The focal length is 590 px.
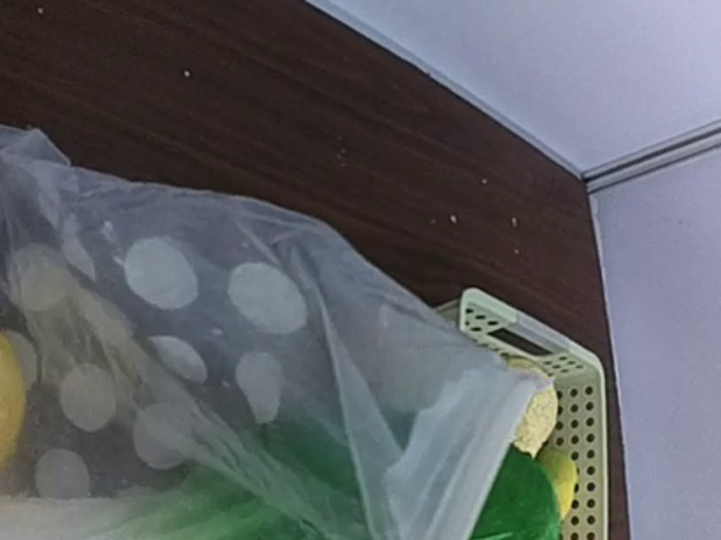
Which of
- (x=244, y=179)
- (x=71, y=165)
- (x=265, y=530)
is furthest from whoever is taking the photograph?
(x=244, y=179)

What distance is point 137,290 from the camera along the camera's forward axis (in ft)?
0.851

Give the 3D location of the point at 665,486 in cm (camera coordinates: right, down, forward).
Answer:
(39.8, 28.7, 66.7)

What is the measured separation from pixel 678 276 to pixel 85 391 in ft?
2.462

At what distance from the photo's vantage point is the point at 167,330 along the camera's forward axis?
0.826ft

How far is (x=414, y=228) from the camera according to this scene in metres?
0.506

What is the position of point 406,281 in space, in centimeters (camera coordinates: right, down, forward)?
(3.7, 0.9, 47.8)

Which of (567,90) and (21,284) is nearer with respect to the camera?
(21,284)

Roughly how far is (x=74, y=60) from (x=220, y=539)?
287 mm

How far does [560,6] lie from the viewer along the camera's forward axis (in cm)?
53.1

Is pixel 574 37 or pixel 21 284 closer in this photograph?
pixel 21 284

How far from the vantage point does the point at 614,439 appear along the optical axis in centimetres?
68.3

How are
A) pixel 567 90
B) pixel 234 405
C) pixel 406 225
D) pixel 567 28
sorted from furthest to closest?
pixel 567 90
pixel 567 28
pixel 406 225
pixel 234 405

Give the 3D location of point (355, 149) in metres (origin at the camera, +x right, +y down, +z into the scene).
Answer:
(-0.005, -0.099, 0.481)

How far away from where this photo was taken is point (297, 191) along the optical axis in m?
0.424

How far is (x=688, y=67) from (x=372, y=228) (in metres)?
0.458

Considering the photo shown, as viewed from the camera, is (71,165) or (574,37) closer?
(71,165)

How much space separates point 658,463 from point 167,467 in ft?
2.243

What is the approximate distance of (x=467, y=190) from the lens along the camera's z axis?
58.0 centimetres

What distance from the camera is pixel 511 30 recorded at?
569 millimetres

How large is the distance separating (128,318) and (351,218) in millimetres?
235

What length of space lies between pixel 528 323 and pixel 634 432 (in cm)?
42.1

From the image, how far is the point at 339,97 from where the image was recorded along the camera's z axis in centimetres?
48.6
